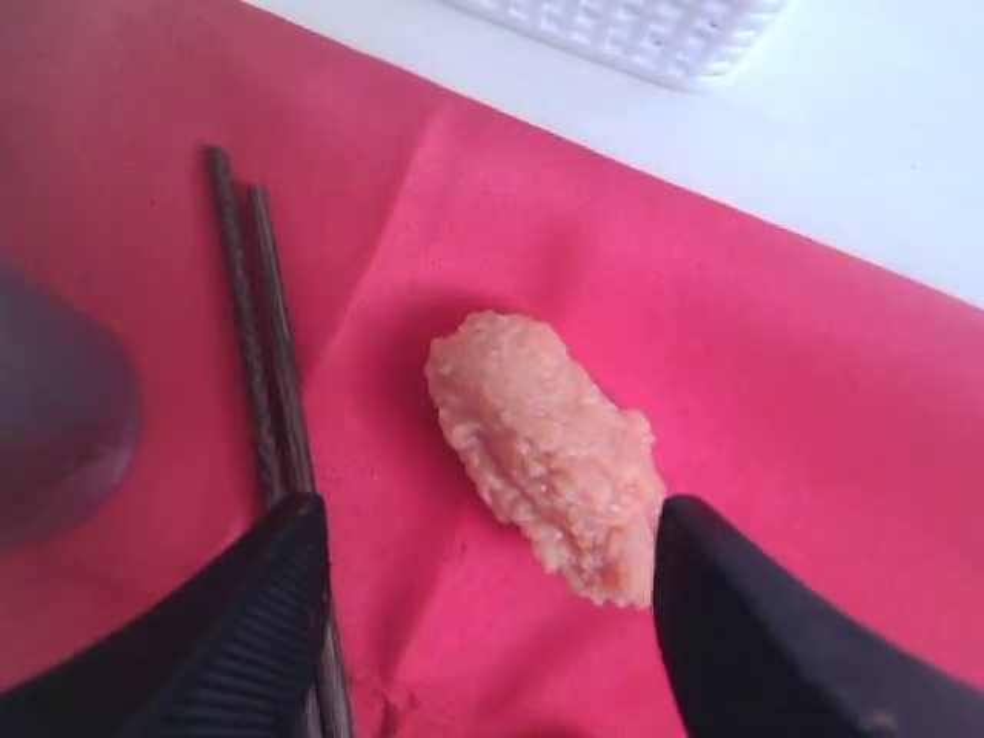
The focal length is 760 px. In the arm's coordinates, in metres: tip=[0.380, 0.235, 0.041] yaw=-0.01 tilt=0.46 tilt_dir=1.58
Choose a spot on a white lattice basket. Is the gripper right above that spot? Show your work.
White lattice basket: at (684, 45)
Going straight down, the gripper lands at: (493, 515)
Gap right in the image ≈ 0.041 m
Gap up in the image ≈ 0.106 m
Image right, in the arm's axes = (cos(yaw), sin(yaw)) = (cos(-0.01), sin(-0.01)) = (1.000, -0.010)
Image up, in the arm's axes = (-sin(yaw), cos(yaw)) = (0.010, 1.000)
Move = gap right × image right + gap up × image up = 0.041 × (1.000, -0.010) + 0.106 × (0.010, 1.000) = (0.042, 0.106) m
Goal = tip + move = (0.380, 0.235) + (0.042, 0.106) = (0.422, 0.341) m
Length of the move = √(0.042² + 0.106²) = 0.114 m
Lined up (within 0.02 m)? 0.114 ≥ 0.02, so no
